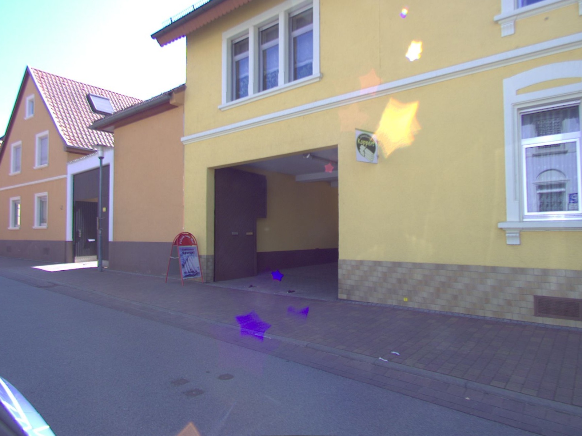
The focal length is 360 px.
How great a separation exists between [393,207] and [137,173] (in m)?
9.43

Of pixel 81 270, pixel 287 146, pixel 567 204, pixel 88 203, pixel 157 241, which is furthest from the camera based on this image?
pixel 88 203

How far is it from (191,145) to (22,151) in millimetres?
15557

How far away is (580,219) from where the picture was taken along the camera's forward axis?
16.8ft

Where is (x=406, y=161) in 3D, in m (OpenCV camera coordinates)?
(2.20, -1.04, 6.84)

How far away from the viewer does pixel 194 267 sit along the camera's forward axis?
10181mm

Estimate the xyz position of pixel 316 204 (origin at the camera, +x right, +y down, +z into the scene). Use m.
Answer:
(1.09, -0.57, 15.39)

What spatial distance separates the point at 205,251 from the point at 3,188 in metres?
19.0

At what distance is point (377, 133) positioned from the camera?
23.5 ft

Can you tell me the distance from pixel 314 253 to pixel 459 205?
925 centimetres

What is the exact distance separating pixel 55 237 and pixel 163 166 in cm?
969

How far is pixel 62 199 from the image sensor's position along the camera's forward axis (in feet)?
57.4

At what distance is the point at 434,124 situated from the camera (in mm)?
6545

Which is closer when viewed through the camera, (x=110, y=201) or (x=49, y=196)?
(x=110, y=201)

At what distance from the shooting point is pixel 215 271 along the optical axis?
1073cm

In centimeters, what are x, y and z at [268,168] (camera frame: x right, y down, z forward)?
(-81, -177, 1320)

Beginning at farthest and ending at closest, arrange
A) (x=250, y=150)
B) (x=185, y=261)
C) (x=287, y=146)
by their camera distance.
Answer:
1. (x=185, y=261)
2. (x=250, y=150)
3. (x=287, y=146)

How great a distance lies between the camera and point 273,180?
44.4 ft

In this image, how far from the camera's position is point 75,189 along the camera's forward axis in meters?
16.9

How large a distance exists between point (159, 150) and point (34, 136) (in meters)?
12.3

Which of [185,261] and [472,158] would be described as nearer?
[472,158]

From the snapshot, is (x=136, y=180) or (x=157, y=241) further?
(x=136, y=180)

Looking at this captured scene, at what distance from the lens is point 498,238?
586 centimetres
